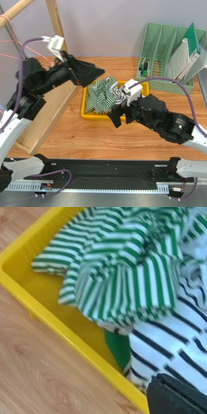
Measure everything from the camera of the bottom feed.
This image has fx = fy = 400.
> camera-to-point x=52, y=300 minus camera-to-point x=52, y=318 (meters)? Tell me briefly.
The depth gap between point x=52, y=318 and the farther point x=52, y=300 is 0.072 m.
> What's the depth to point x=18, y=278 (meters)? Tell me briefly.
From the viewpoint of this photo, point x=18, y=278 is 0.465 m away.
> How far does point x=166, y=295 lie from the point of view of this shot (meters)? Tell me briefly.
From the viewpoint of this photo, point x=166, y=295 is 0.353 m away.
> How much larger is the depth of point x=8, y=267 than that of point x=156, y=273 (meters)? Tell me briefly.
Subtracting the depth of point x=156, y=273 from that of point x=8, y=267 gives 0.077 m.
> Tell me how far into the scene point x=199, y=353 sits, measured from the camera. Answer in meters. Tell me briefly.
The camera is separated from point x=199, y=353 by 0.365 m.
